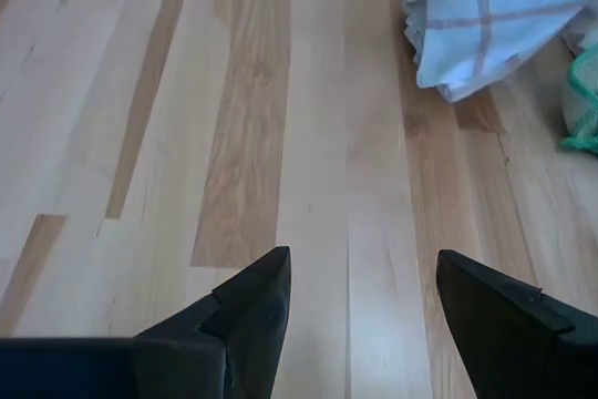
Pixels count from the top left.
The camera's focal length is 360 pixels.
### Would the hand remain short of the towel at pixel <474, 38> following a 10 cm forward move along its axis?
Yep.

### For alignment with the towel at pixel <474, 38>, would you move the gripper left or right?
Right.

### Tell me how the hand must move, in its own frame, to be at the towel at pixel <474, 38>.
Right by 8.8 cm, then up by 7.4 cm, then forward by 17.6 cm.

